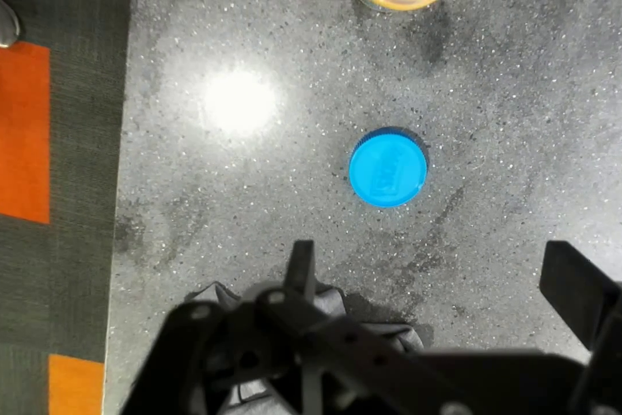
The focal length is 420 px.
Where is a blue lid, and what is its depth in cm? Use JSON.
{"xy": [387, 170], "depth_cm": 38.9}
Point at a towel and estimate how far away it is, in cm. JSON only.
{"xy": [330, 302], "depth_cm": 45.4}
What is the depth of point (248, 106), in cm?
38.1
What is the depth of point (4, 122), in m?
1.319
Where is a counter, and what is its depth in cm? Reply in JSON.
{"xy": [511, 150], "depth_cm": 40.0}
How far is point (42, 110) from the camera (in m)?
1.309
